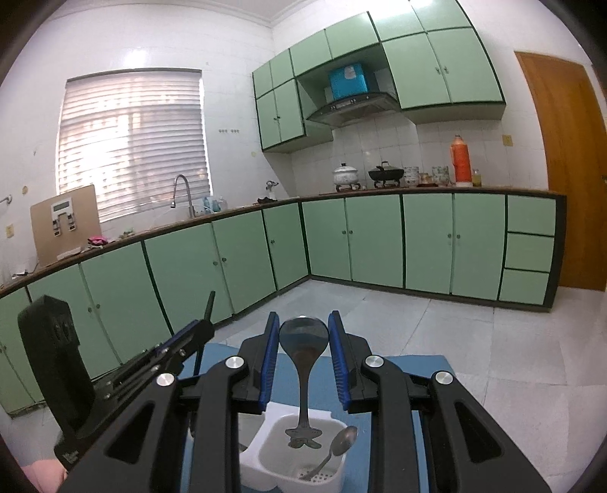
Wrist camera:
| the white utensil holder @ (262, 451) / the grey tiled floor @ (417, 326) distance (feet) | 4.3 |
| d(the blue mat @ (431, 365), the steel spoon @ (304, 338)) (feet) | 1.2 |
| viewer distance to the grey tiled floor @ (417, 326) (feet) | 4.0 |
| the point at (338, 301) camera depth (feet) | 5.7 |
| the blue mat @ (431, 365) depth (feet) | 1.1 |
